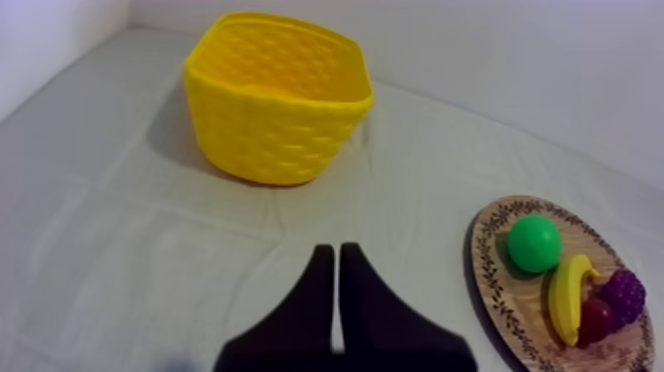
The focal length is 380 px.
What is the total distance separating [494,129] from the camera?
27.23 inches

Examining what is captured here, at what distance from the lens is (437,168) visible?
1.740 feet

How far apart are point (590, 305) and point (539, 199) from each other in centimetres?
21.4

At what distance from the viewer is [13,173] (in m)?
0.313

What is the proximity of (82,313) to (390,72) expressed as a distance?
0.619 m

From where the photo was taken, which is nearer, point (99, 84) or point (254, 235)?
point (254, 235)

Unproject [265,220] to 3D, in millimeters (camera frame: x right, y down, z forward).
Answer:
(-66, 31, 378)

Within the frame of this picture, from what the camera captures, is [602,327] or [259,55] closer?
[602,327]

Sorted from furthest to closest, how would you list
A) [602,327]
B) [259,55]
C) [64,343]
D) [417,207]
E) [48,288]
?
[259,55] > [417,207] > [602,327] > [48,288] > [64,343]

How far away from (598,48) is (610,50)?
3.3 centimetres

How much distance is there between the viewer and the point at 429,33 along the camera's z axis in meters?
0.628

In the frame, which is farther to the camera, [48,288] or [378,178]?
[378,178]

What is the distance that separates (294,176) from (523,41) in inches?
20.55

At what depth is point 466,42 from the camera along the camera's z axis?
62.9 centimetres

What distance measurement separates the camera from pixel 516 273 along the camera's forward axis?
1.322ft

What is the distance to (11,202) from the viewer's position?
28.9 cm

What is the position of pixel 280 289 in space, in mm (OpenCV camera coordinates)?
(-45, 87, 322)

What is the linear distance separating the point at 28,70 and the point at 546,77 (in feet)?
2.910

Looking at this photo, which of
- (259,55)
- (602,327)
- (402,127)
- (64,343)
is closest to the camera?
(64,343)

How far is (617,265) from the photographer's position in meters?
0.463

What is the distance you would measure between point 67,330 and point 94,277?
0.182ft

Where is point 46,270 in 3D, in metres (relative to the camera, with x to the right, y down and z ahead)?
(-0.248, 0.071, 0.259)

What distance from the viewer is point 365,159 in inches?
19.69
